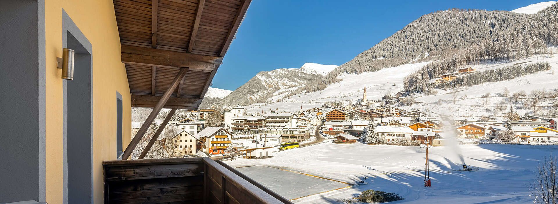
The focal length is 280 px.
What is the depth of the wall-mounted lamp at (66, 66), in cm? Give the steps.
Edges: (66, 48), (65, 79)
Real span ≈ 16.5 cm
Span in the image = √((66 - 65)² + (79 - 48)²) = 31 px
Distance from the camera = focal length × real span / span in the image = 280 × 16.5 / 31 = 149.0 cm
